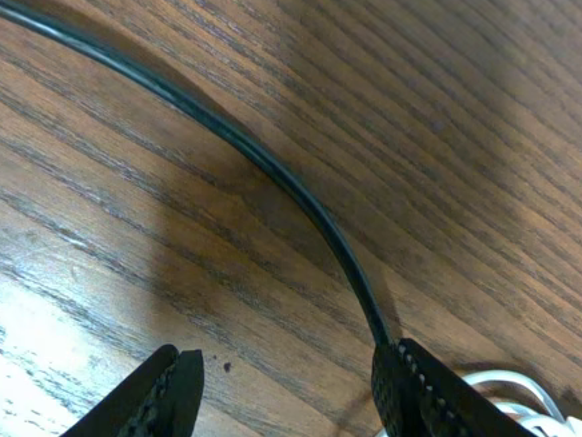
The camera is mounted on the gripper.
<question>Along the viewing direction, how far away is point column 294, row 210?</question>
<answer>Somewhere near 120 mm.</answer>
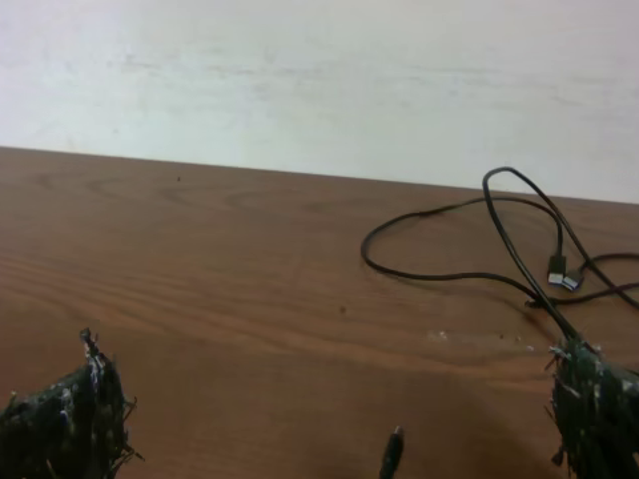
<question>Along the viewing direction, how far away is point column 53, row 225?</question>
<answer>Somewhere near 505 mm.</answer>
